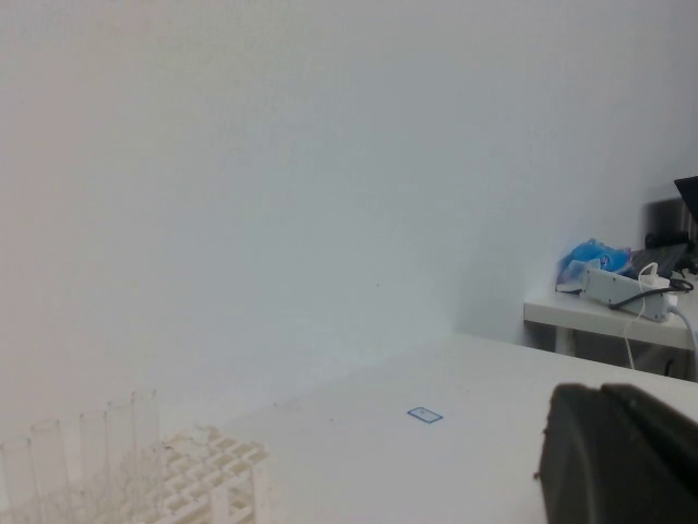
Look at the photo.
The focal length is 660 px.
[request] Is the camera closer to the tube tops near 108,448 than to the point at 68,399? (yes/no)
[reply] Yes
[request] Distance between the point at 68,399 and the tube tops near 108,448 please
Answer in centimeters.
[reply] 14.4 cm
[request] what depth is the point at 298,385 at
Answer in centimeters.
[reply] 60.4 cm
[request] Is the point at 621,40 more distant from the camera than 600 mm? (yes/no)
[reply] Yes
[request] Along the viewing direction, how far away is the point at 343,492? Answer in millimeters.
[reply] 476 mm
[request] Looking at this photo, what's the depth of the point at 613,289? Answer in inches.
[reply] 31.9 in
